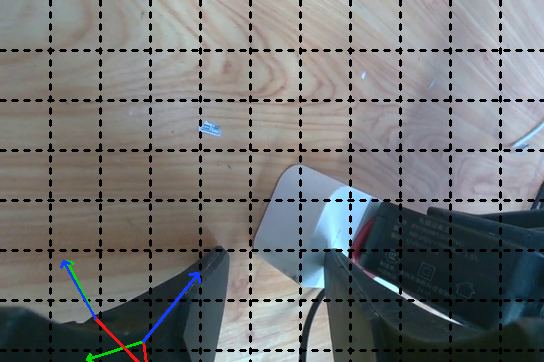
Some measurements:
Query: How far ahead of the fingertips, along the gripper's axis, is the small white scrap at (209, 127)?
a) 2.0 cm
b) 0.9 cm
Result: a) 2.0 cm
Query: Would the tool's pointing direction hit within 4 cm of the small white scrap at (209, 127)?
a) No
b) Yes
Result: a) No
